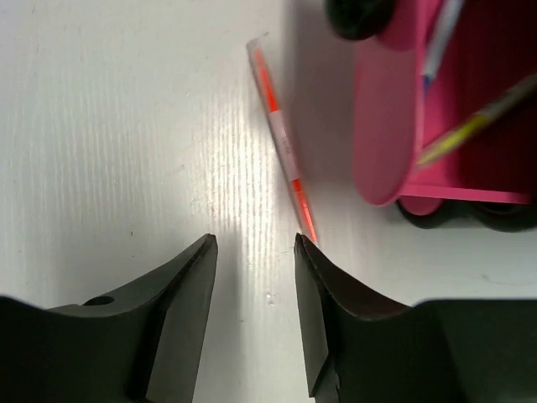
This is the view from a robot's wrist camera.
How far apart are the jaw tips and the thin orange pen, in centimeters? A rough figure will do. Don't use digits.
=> twelve centimetres
